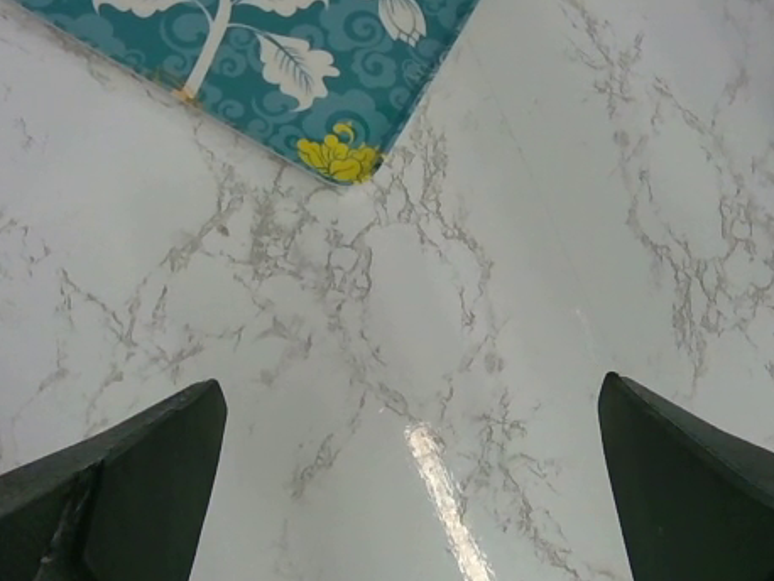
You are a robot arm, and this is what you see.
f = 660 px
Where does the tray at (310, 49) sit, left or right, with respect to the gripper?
left

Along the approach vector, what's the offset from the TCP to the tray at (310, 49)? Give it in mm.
about 311 mm

